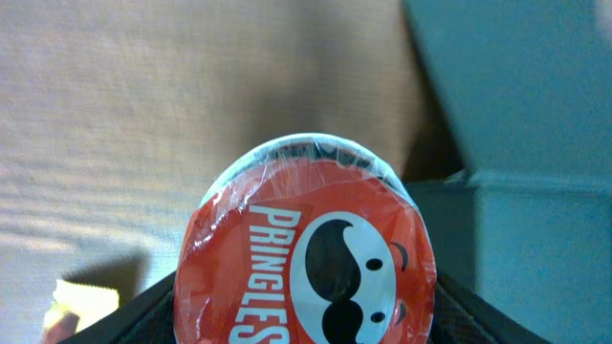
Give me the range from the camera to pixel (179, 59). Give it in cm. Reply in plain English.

In camera coordinates, pixel (179, 59) has a depth of 21.5 centimeters.

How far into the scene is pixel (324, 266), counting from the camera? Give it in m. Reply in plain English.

From where the picture was taken, pixel (324, 266) is about 0.076 meters away.

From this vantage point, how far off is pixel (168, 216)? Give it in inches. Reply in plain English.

In this image, the depth of pixel (168, 216) is roughly 8.0 inches.

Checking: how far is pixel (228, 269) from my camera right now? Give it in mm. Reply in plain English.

In camera coordinates, pixel (228, 269) has a depth of 71 millimeters.

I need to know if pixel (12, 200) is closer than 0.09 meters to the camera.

No

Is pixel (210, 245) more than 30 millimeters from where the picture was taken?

Yes

